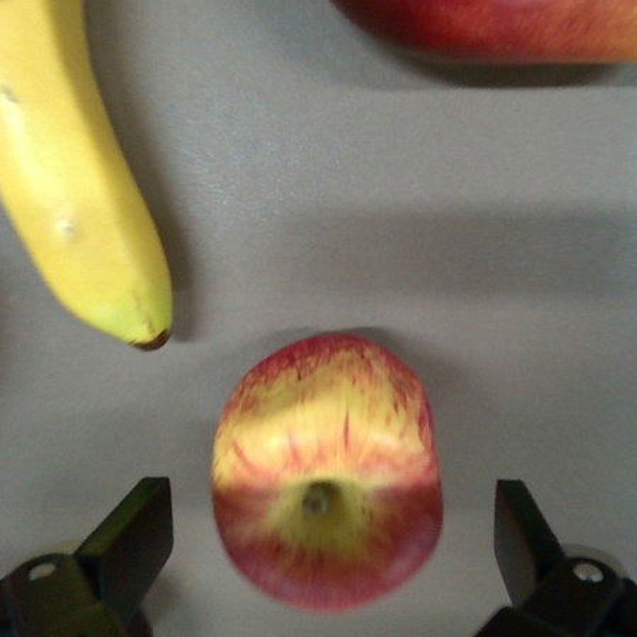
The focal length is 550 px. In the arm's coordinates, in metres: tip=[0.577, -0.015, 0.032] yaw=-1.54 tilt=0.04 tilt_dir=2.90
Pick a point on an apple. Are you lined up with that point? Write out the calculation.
Apple: pixel (327, 488)
Going straight down, the gripper lands at: (333, 510)
Error right in the image ≈ 0.000 m
Error up in the image ≈ 0.016 m
Image right, in the arm's axes = (cos(yaw), sin(yaw)) = (cos(-1.54), sin(-1.54)) = (0.031, -1.000)
Image up, in the arm's axes = (-sin(yaw), cos(yaw)) = (1.000, 0.031)
Move = error right × image right + error up × image up = 0.000 × (0.031, -1.000) + 0.016 × (1.000, 0.031) = (0.016, 0.000) m
New position = tip + move = (0.577, -0.015) + (0.016, 0.000) = (0.593, -0.015) m
Distance to move = √(0.016² + 0.000²) = 0.016 m
Lined up (within 0.02 m)? 0.016 < 0.02, so yes
